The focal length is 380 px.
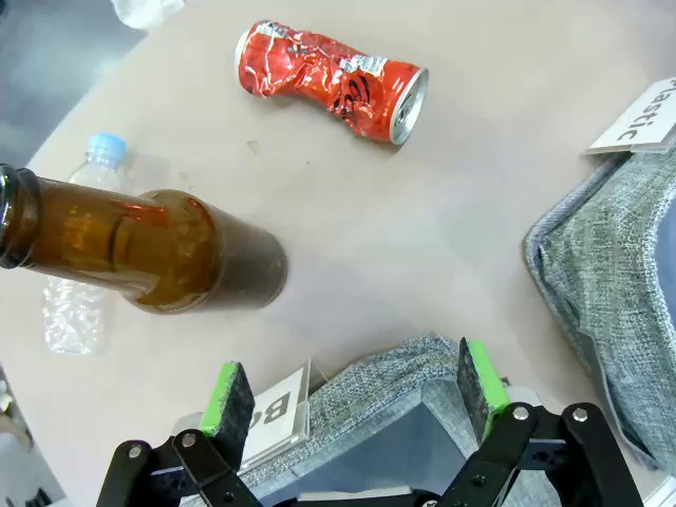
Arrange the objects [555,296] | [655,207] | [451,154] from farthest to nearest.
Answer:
[451,154]
[555,296]
[655,207]

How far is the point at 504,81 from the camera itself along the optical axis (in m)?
0.241

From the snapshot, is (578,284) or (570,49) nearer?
(578,284)

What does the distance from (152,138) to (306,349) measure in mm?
208

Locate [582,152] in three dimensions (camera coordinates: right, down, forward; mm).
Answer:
(175, -76, 227)

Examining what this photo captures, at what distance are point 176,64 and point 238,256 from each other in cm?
22.2

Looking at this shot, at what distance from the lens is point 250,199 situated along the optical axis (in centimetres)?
26.0

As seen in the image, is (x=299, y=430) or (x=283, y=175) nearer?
(x=299, y=430)

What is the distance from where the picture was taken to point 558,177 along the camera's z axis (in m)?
0.229

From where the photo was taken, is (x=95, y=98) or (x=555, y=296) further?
(x=95, y=98)

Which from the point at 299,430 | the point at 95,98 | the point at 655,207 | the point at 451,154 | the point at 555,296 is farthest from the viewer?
the point at 95,98

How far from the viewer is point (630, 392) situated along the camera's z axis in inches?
5.91

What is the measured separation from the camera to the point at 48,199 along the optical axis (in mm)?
93

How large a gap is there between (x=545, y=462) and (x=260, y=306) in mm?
197

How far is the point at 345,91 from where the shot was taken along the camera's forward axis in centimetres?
21.9

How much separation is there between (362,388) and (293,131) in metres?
0.179

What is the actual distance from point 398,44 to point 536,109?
0.368 ft

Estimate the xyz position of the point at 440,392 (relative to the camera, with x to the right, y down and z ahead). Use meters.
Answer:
(0.063, 0.082, 0.221)

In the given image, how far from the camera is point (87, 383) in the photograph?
0.271 m

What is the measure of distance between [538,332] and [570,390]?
5.0 cm

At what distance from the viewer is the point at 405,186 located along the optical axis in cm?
24.5

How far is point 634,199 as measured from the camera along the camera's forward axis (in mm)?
136

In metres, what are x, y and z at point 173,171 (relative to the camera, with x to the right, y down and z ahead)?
(-0.127, -0.068, 0.272)
